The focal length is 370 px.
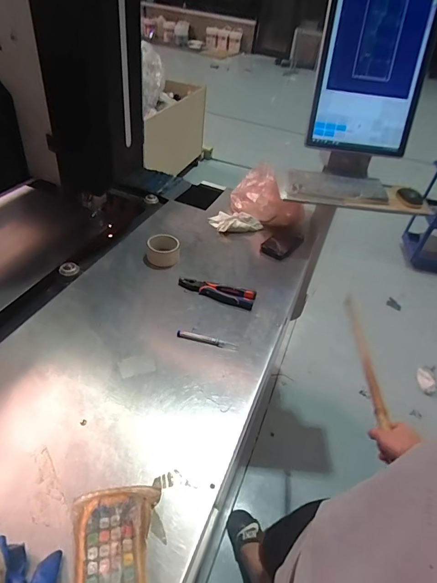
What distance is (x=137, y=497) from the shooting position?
541 mm

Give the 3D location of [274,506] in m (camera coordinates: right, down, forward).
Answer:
(0.202, 0.775, 1.318)

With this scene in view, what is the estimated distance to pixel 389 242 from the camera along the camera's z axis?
2156 millimetres

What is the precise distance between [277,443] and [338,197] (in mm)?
1035

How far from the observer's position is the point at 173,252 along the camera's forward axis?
3.169ft

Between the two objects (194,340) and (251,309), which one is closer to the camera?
(194,340)

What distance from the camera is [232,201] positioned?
3.906 feet

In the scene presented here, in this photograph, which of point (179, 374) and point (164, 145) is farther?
point (164, 145)

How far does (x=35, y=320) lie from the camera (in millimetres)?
774

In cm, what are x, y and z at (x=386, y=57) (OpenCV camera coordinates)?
(46.6, -65.0, 101.3)

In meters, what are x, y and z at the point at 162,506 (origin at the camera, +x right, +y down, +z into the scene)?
(-0.086, 0.326, 0.555)

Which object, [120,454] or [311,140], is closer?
[120,454]

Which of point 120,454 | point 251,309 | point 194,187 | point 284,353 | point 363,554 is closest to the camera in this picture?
point 363,554

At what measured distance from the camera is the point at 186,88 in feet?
8.131

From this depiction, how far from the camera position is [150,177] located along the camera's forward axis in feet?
4.232

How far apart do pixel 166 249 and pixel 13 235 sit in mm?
466

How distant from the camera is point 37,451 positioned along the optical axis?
1.931 ft

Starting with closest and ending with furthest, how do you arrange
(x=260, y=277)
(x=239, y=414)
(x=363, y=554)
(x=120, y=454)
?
(x=363, y=554) → (x=120, y=454) → (x=239, y=414) → (x=260, y=277)

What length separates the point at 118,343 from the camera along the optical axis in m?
0.752

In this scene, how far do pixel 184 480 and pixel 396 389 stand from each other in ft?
4.830

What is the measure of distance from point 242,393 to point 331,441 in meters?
1.007

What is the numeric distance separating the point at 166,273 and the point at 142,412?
1.315 ft

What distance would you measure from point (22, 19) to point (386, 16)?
78.8 centimetres
